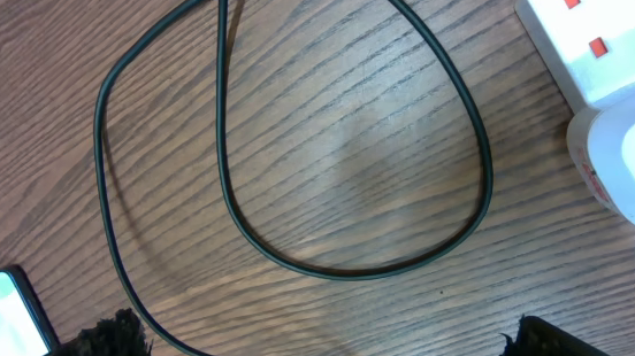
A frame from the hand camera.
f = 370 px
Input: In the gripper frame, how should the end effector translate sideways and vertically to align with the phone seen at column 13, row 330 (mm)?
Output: Left by 264mm; down by 153mm.
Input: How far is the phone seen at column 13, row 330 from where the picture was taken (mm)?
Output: 301mm.
